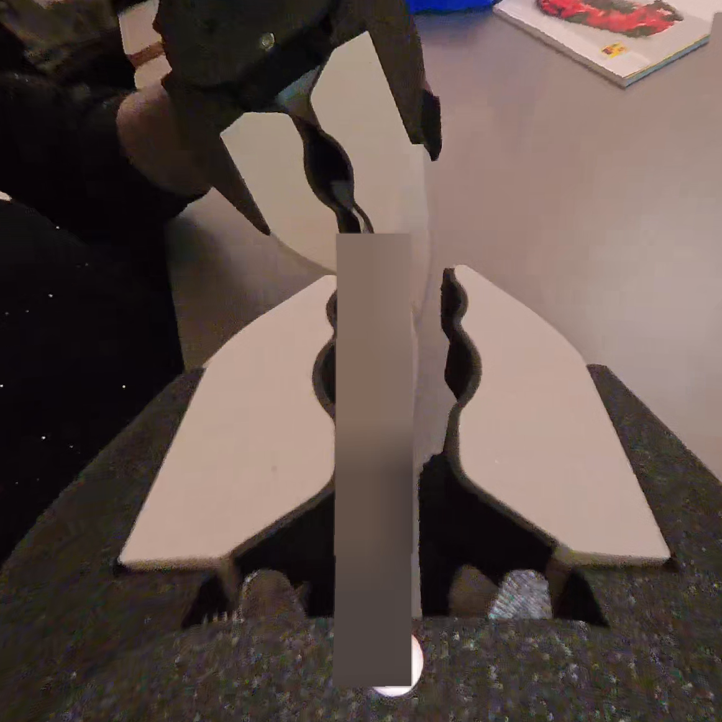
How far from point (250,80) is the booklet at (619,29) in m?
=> 0.373
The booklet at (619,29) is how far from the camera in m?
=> 0.373
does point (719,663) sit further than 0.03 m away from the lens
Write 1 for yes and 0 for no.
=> 1
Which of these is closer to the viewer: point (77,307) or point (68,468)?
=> point (68,468)
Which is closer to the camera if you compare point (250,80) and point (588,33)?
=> point (250,80)
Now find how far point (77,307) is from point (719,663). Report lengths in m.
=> 0.339
